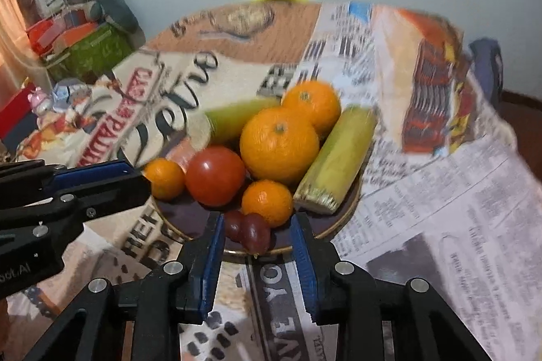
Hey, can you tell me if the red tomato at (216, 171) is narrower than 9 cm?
Yes.
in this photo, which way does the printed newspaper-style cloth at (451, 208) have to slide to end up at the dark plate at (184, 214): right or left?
Left.
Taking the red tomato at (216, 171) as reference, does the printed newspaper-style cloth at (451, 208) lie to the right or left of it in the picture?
Right.
